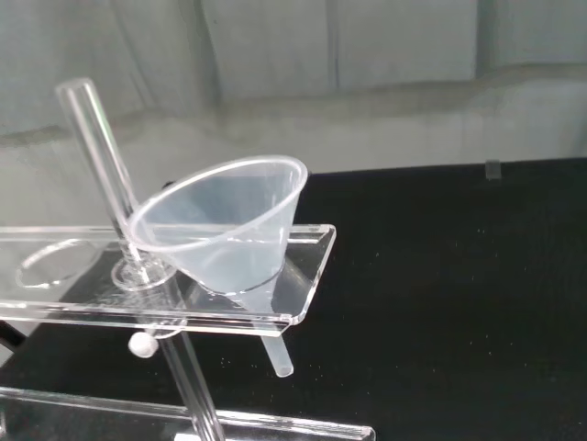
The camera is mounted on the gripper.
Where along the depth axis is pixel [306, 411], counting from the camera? 42.5 cm
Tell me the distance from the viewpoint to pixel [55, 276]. 31.0 cm
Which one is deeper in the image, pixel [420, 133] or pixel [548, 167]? pixel [420, 133]
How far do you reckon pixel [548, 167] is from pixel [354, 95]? 52.0 cm
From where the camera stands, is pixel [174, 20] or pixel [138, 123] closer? pixel [174, 20]
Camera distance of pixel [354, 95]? 111.3 cm
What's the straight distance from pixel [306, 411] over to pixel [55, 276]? 21.4 cm
